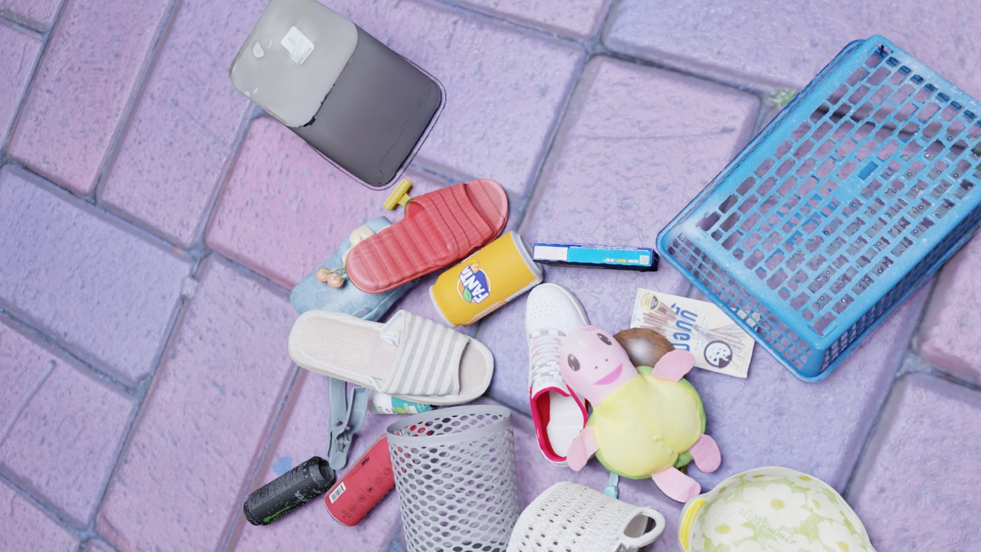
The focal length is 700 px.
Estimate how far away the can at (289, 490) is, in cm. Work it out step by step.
Edges: (245, 516), (331, 468)
Actual size parallel to the image plane: about 14.2 cm
Apparent size = sqrt((331 - 245)^2 + (516 - 468)^2) = 98 px
Distance = focal length * actual size / apparent size = 700 * 14.2 / 98 = 101.4 cm
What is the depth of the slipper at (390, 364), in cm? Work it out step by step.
Edges: (294, 323), (491, 379)
Actual size parallel to the image plane: about 27.0 cm
Apparent size = sqrt((491 - 294)^2 + (379 - 323)^2) = 205 px
Distance = focal length * actual size / apparent size = 700 * 27.0 / 205 = 92.2 cm
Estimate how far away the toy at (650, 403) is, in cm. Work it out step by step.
Edges: (680, 350), (680, 502)
Actual size parallel to the image plane: about 17.9 cm
Apparent size = 502 - 350 = 152 px
Distance = focal length * actual size / apparent size = 700 * 17.9 / 152 = 82.4 cm
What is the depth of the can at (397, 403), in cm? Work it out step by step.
Edges: (370, 393), (434, 409)
Actual size parallel to the image plane: about 9.1 cm
Apparent size = sqrt((434 - 370)^2 + (409 - 393)^2) = 66 px
Distance = focal length * actual size / apparent size = 700 * 9.1 / 66 = 96.5 cm
